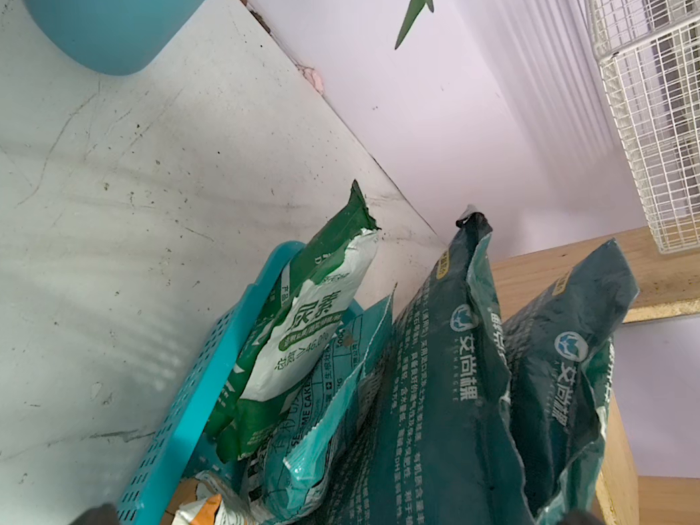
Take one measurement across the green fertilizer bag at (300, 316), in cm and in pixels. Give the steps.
Real size ~ 21.6 cm
Edges: (224, 460), (363, 198)
Size in the image = sqrt((363 - 224)**2 + (460 - 198)**2) = 297 px
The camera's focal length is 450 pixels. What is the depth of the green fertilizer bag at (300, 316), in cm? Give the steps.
Distance from the camera = focal length * real size / size in the image = 450 * 21.6 / 297 = 32.7 cm
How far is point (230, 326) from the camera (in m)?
0.285
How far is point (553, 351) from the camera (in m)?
0.268
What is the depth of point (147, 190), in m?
0.371
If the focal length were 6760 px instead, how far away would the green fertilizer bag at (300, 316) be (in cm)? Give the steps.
Distance from the camera = focal length * real size / size in the image = 6760 * 21.6 / 297 = 491.6 cm
